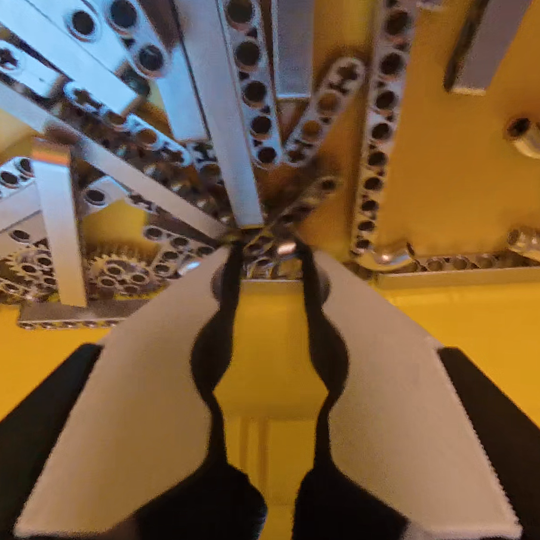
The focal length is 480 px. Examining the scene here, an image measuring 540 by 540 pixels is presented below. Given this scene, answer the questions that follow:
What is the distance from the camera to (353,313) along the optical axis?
0.10m

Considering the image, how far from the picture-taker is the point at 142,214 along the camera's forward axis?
14.8cm

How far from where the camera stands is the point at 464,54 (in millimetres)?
99

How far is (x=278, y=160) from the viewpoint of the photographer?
0.12m

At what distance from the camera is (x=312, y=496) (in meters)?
0.13

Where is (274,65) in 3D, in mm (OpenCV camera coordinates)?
(1, -41, 101)

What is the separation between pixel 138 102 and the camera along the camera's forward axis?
0.11 m

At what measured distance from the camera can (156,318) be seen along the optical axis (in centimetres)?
10.3

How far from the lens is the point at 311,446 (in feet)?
0.47

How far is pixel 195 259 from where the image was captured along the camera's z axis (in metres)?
0.15
